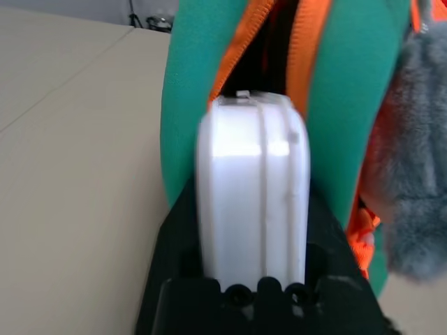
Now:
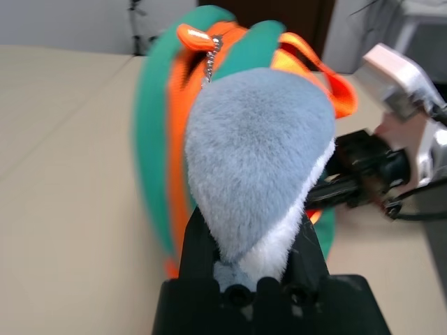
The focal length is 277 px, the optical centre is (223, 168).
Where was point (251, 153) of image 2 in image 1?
out of view
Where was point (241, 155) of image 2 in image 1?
out of view
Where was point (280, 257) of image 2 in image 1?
moved
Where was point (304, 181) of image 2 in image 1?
moved
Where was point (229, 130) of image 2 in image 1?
moved
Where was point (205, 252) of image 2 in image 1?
on the gripper
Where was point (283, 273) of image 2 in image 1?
on the gripper
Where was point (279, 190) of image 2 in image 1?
moved
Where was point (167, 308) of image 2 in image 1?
on the gripper
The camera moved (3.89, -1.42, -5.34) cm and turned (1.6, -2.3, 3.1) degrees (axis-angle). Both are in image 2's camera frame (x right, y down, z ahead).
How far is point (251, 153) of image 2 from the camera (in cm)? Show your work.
In image 1: out of view, so can't triangulate
Estimated depth ≈ 9.1 cm
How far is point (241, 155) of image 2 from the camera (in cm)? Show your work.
In image 1: out of view, so can't triangulate
Estimated depth ≈ 9.1 cm
